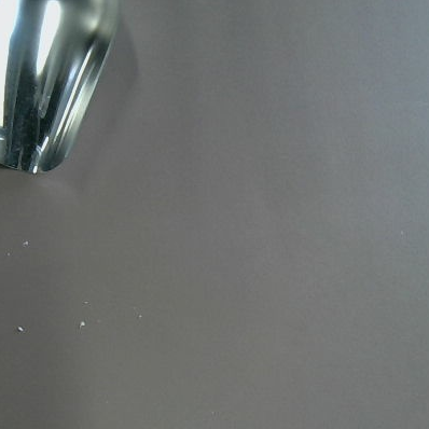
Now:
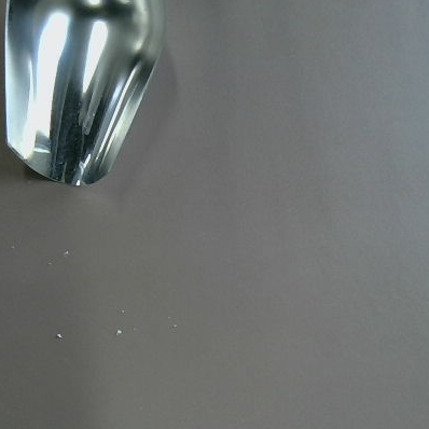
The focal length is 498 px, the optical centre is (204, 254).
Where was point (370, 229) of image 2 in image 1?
[339, 213]
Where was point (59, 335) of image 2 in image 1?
[21, 328]
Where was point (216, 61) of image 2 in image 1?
[177, 42]
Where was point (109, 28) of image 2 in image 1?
[63, 7]
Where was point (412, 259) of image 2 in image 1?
[382, 243]
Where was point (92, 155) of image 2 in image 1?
[48, 140]
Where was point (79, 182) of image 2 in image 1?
[36, 169]
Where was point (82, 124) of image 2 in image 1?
[37, 107]
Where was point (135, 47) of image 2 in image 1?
[90, 26]
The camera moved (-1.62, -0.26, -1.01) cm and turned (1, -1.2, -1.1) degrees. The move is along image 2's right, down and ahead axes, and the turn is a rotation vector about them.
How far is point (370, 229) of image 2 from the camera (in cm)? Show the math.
Match in image 1: (339, 213)
Lens distortion: small
Without the rotation = (339, 213) rotated by (-1, 1.2, 1.1) degrees = (351, 224)
Disparity in x = 351 - 370 = -19 px
Pixels from centre = 351 - 204 = 147 px
Depth = (focal length · move right - pixels from centre · move ahead) / disparity = (498 · (-1.62) - 147 · (-1.01)) / (-19) = (-806.76 - (-148.47)) / (-19) = -658.29 / (-19) = 34.6 cm
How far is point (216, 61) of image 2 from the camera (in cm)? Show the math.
Match in image 1: (177, 42)
Lens distortion: small
Without the rotation = (177, 42) rotated by (-1, 1.2, 1.1) degrees = (192, 52)
Disparity in x = 192 - 216 = -24 px
Pixels from centre = 192 - 204 = -12 px
Depth = (focal length · move right - pixels from centre · move ahead) / disparity = (498 · (-1.62) - (-12) · (-1.01)) / (-24) = (-806.76 - 12.12) / (-24) = -818.88 / (-24) = 34.1 cm
